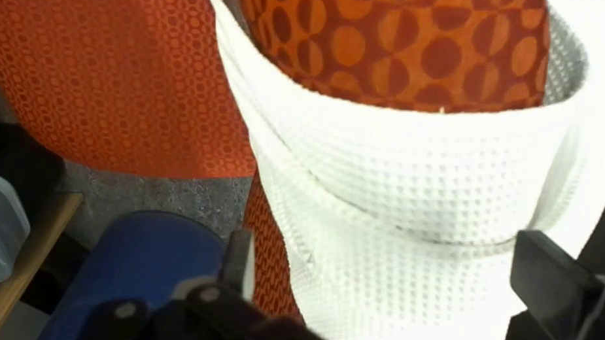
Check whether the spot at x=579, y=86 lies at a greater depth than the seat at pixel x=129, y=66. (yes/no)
no

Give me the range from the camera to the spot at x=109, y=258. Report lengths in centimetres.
137.8

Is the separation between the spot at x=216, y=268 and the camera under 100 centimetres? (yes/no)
no

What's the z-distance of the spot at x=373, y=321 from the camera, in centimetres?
22.8

